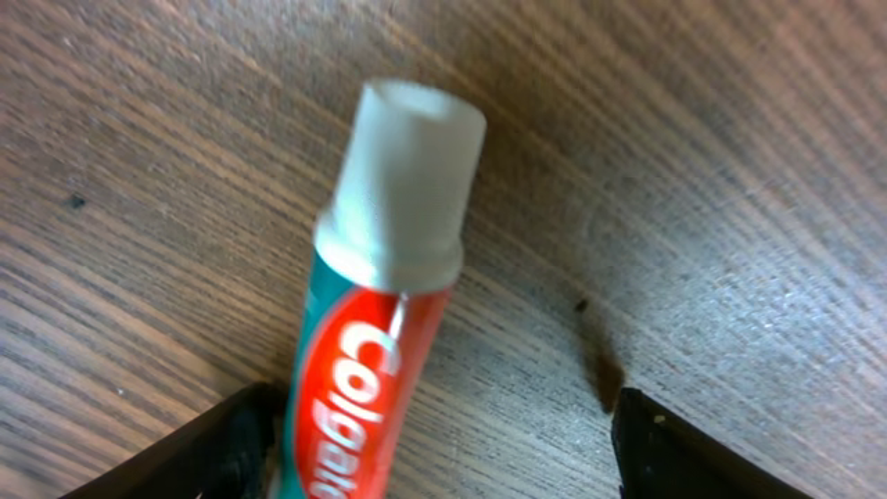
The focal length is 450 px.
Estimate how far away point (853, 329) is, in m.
0.089
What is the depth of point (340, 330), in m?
0.071
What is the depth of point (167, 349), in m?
0.092
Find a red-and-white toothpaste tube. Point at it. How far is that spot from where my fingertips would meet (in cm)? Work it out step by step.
Where the fingertips would meet: pixel (439, 410), depth ~ 9.5 cm
Red-and-white toothpaste tube: pixel (385, 269), depth ~ 6.8 cm
Ahead = object depth - fingertip depth = 6.8 - 9.5 = -2.7 cm
Right of the fingertips ~ -0.8 cm
Down from the fingertips ~ -3.1 cm
Distance = sqrt(ahead**2 + right**2 + down**2) = sqrt((-2.7)**2 + (-0.8)**2 + (-3.1)**2) = 4.2 cm
